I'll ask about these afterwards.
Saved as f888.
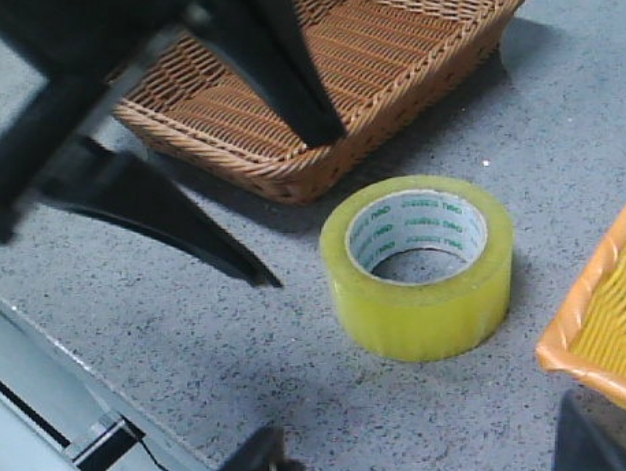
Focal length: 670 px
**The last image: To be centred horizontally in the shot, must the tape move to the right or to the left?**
left

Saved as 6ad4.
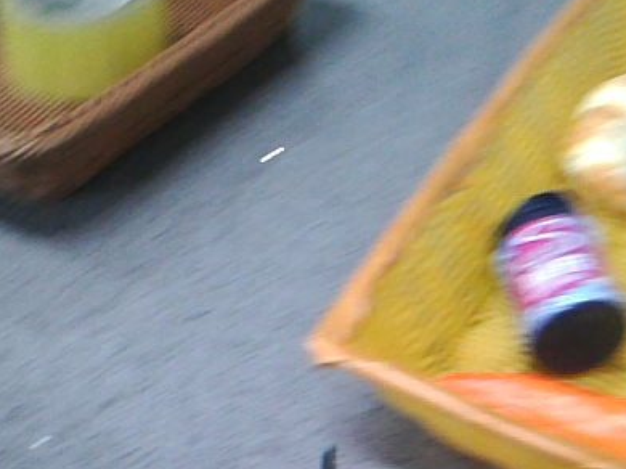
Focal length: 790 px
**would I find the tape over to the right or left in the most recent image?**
left

